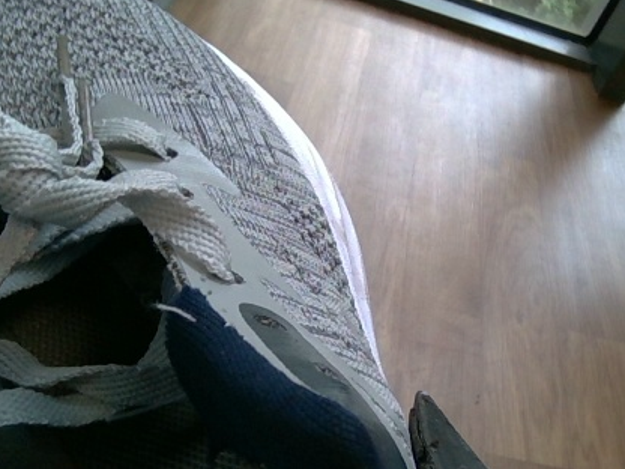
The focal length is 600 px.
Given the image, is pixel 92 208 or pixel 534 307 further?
pixel 534 307

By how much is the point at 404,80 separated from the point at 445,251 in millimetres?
416

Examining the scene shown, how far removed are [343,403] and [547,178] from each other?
1027 mm

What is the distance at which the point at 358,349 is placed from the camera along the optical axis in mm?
106

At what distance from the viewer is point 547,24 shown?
1.359 meters

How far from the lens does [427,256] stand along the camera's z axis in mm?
814

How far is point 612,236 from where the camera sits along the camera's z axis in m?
0.940

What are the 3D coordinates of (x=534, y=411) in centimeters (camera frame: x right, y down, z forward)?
(26.7, 21.2, 69.1)

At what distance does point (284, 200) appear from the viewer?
0.142 metres

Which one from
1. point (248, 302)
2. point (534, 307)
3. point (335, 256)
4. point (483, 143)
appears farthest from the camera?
point (483, 143)

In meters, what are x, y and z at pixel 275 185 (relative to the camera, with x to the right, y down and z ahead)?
(-0.008, -0.011, 0.144)

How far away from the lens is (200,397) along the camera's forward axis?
7.0 cm

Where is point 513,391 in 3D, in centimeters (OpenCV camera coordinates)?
(24.5, 19.1, 70.4)

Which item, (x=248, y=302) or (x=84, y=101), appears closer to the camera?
(x=248, y=302)

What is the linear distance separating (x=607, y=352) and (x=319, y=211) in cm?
76.4

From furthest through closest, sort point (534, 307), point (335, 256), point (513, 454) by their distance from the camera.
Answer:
point (534, 307) → point (513, 454) → point (335, 256)

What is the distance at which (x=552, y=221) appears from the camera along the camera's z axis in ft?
3.047

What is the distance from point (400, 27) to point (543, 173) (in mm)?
458

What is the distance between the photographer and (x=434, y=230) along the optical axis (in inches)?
33.40

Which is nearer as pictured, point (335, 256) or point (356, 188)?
point (335, 256)

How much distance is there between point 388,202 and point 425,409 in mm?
785

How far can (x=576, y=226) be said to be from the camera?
0.935 m

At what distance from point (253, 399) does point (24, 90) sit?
4.48 inches
